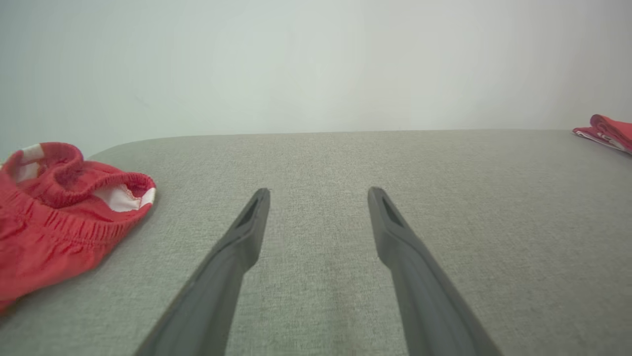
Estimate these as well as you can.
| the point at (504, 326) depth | 15 cm. |
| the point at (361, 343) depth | 14 cm. |
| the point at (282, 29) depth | 45 cm. |
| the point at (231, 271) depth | 7 cm. |
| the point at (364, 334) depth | 14 cm. |
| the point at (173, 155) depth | 33 cm. |
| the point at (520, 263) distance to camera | 18 cm. |
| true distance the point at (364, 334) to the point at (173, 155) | 32 cm. |
